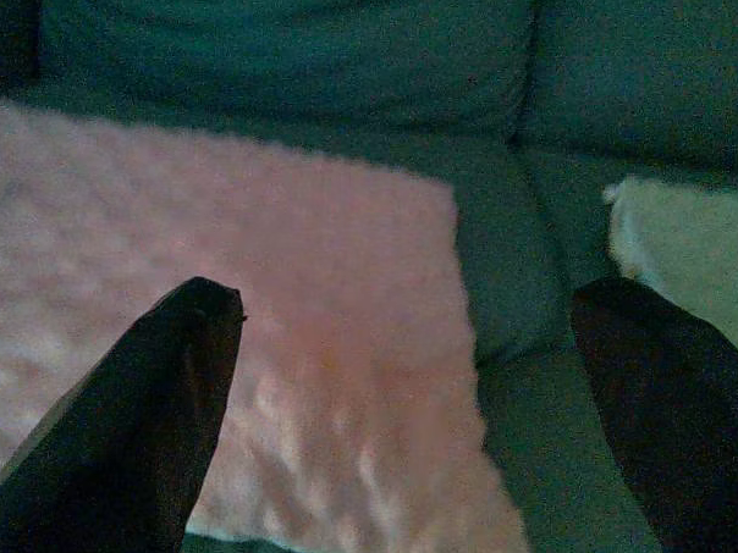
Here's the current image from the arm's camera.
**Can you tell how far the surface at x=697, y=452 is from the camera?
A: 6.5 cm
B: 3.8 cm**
A

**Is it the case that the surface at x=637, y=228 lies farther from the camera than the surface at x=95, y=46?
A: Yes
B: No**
B

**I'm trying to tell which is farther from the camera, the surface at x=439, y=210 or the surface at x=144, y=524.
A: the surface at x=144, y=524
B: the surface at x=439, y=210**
B

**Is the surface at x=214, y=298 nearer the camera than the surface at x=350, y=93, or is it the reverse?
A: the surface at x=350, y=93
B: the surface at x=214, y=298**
B

